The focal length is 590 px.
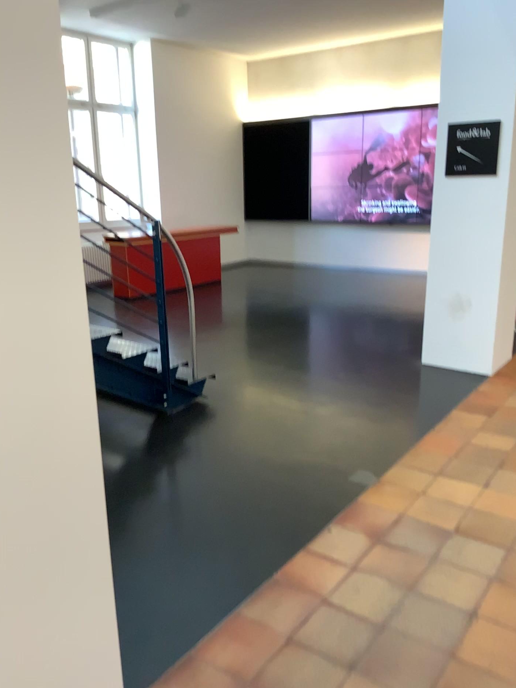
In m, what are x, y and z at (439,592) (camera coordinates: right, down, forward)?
(0.71, 0.97, 2.30)

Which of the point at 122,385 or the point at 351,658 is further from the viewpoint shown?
the point at 122,385

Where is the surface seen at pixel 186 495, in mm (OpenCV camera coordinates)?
(-371, 780, 3033)

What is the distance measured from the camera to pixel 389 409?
4190 mm

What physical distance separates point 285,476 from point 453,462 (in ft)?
3.24

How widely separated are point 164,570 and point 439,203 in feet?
11.9

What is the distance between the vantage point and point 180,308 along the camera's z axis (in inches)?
165

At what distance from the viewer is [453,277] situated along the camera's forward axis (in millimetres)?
4875

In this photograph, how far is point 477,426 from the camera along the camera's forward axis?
388 centimetres

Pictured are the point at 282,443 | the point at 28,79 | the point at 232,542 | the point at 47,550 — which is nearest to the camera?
the point at 28,79

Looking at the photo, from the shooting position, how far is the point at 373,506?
2.92m

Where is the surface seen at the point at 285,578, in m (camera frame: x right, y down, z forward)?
(0.11, 0.96, 2.41)

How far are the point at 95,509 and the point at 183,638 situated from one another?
0.78 metres

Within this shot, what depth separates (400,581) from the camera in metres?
2.37

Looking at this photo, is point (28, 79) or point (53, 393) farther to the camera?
point (53, 393)

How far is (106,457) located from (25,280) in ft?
7.39

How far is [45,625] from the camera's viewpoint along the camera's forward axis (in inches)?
60.3

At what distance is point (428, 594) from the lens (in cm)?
228

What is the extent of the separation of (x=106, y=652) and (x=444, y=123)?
434 cm

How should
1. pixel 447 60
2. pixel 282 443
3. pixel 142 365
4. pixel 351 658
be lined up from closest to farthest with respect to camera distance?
pixel 351 658 → pixel 282 443 → pixel 142 365 → pixel 447 60

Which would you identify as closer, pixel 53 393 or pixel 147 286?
pixel 53 393

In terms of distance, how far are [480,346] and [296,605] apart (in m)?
3.25

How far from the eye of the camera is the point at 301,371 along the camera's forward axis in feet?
16.2
